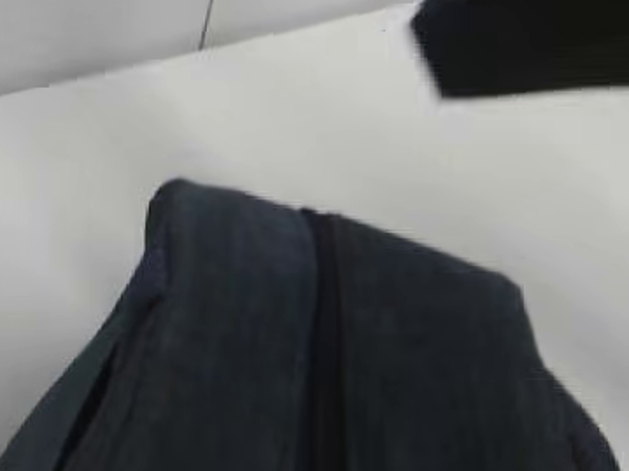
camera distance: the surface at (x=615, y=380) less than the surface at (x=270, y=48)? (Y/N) Y.
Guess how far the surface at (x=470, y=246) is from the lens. 0.479 m.
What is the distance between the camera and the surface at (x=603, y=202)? 0.520 m.
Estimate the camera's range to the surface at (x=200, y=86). 0.488 m.
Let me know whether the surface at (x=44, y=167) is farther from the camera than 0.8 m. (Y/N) N.
